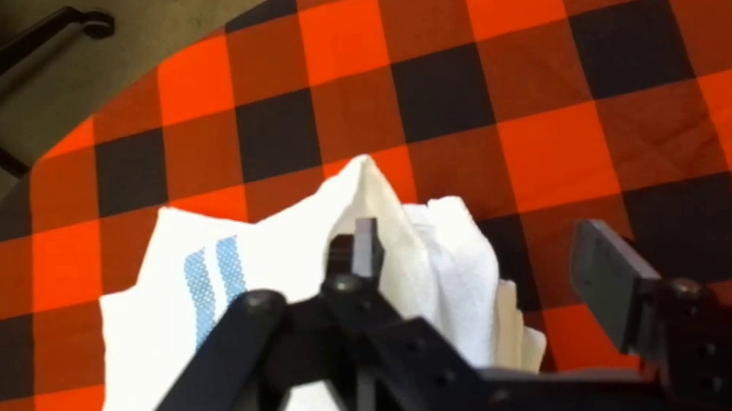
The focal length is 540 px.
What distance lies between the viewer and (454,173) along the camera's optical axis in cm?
23.8

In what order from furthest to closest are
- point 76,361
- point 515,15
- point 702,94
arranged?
point 76,361 > point 515,15 > point 702,94

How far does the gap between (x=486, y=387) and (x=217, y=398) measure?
0.143ft

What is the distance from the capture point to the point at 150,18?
1201 mm

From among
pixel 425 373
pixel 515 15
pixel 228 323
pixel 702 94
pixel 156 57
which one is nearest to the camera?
pixel 425 373

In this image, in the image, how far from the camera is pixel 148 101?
286 mm

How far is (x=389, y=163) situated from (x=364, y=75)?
4.6 centimetres

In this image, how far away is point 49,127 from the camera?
122.4 centimetres

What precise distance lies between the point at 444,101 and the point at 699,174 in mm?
107

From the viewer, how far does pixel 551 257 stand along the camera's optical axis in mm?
221

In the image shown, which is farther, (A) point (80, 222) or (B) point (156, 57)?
(B) point (156, 57)

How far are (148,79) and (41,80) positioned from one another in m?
1.17

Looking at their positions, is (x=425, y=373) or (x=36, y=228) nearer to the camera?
(x=425, y=373)

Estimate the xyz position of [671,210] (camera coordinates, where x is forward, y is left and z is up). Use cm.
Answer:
(21.2, -12.0, -0.2)

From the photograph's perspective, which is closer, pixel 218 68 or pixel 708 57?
pixel 708 57

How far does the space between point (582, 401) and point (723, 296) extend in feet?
0.48

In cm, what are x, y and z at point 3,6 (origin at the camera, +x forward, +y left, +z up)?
(131.5, 88.0, 48.5)

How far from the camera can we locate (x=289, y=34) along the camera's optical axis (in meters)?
0.27

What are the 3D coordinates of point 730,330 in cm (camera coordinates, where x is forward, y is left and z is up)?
(10.3, -7.0, -2.4)

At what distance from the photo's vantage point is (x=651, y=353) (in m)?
0.10

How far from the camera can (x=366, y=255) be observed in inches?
5.56

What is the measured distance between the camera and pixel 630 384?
0.319ft

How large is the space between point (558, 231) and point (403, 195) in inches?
2.64
